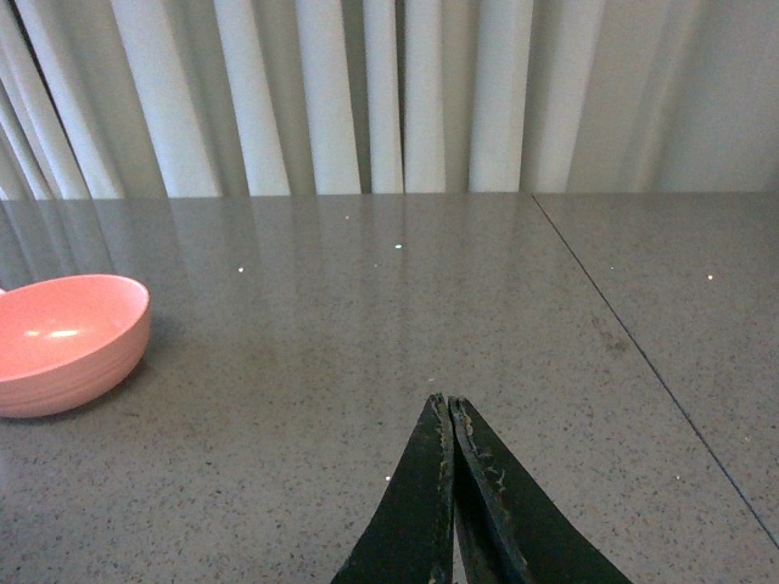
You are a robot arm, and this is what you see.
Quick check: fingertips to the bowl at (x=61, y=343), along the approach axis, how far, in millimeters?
about 238mm

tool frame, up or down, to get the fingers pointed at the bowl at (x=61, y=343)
down

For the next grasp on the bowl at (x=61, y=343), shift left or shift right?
left

